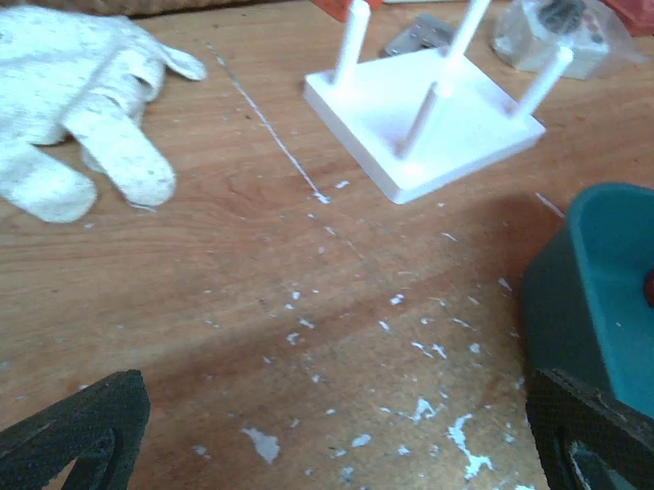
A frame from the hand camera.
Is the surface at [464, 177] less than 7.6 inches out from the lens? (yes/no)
No
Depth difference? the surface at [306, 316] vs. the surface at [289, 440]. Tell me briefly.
The surface at [306, 316] sits 1.3 inches further back.
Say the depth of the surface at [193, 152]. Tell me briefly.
Somewhere near 9.8 inches.
